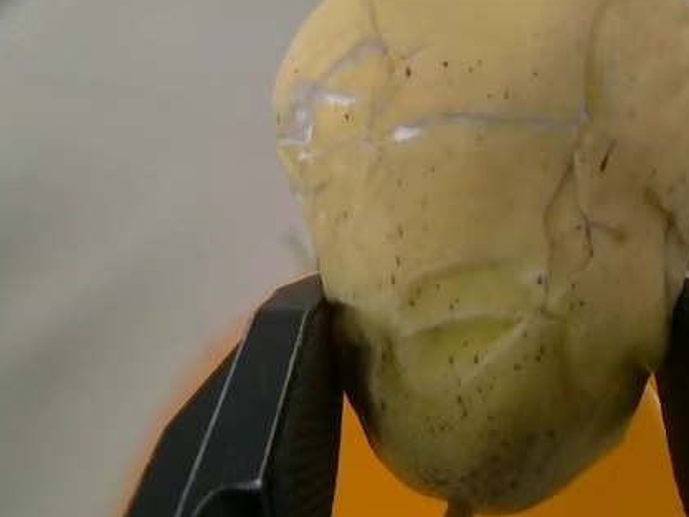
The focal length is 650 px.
How far back from the lens is the fruit near 508,192?
6.7 cm
How far back from the lens is the spot at 656,220?
7.1 cm
How far back from the lens is the spot at 479,245?
6.7 cm
